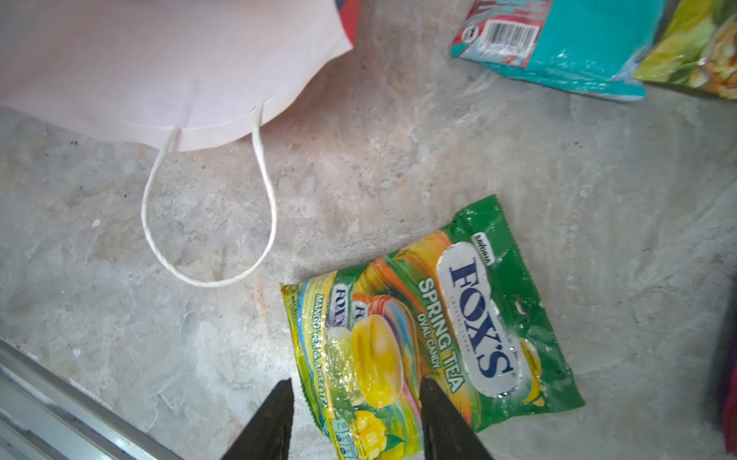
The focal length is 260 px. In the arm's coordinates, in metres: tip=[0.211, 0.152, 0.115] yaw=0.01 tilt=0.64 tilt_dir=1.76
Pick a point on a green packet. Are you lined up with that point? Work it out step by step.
Green packet: at (431, 330)
Going straight down, the gripper lands at: (372, 349)
Offset right in the picture ≈ 0.036 m
Offset up in the picture ≈ 0.010 m
Picture right, in the arm's axes = (cos(yaw), sin(yaw)) = (cos(0.01), sin(0.01)) = (1.000, 0.010)
Picture up, in the arm's axes = (-sin(yaw), cos(yaw)) = (-0.010, 1.000)
Move = offset right × picture right + offset up × picture up = 0.036 × (1.000, 0.010) + 0.010 × (-0.010, 1.000) = (0.036, 0.010) m
New position = tip + move = (0.211, 0.152) + (0.036, 0.010) = (0.247, 0.162) m
Length of the move = √(0.036² + 0.010²) = 0.037 m
Lined up (within 0.02 m)? 0.037 ≥ 0.02, so no
